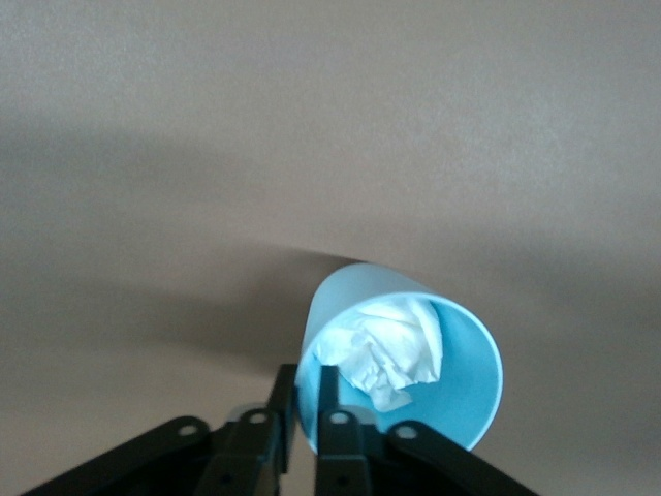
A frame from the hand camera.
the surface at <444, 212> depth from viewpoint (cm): 21
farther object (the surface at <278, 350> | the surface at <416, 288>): surface at <278, 350>
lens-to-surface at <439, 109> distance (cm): 20
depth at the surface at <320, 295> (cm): 19
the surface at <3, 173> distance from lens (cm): 19
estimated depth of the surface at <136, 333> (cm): 21
